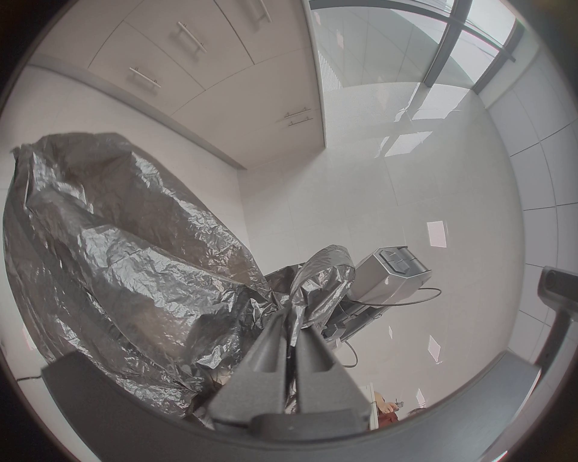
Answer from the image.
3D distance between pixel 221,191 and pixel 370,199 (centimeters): 106.2
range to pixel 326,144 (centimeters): 106.4
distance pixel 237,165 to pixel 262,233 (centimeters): 62.6
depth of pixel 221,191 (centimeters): 102.8
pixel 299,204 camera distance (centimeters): 116.1
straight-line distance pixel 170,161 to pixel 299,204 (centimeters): 87.5
